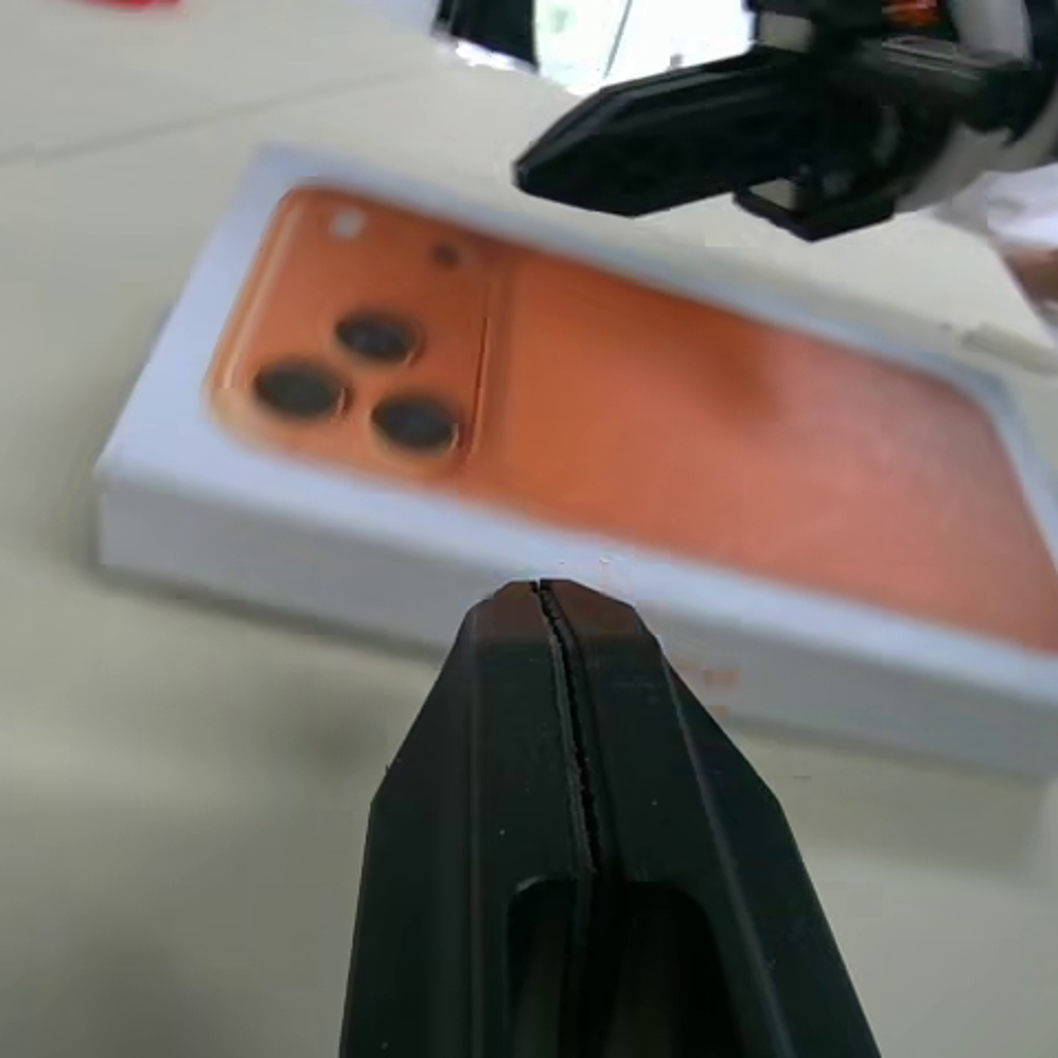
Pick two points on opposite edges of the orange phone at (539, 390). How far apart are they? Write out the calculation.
Real size ≈ 16.5 cm
Endpoints: (239, 298), (1046, 546)
Size in pixels = √((1046 − 239)² + (546 − 298)²) = 844 px
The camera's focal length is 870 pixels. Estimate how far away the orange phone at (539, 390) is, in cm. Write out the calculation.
Distance = focal length × real size ÷ size in pixels = 870 × 16.5 ÷ 844 = 17.0 cm
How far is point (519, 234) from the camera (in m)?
0.19
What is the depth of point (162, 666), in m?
0.14
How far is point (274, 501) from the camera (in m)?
0.13
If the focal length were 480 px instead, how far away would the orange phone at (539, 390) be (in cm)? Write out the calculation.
Distance = focal length × real size ÷ size in pixels = 480 × 16.5 ÷ 844 = 9.4 cm
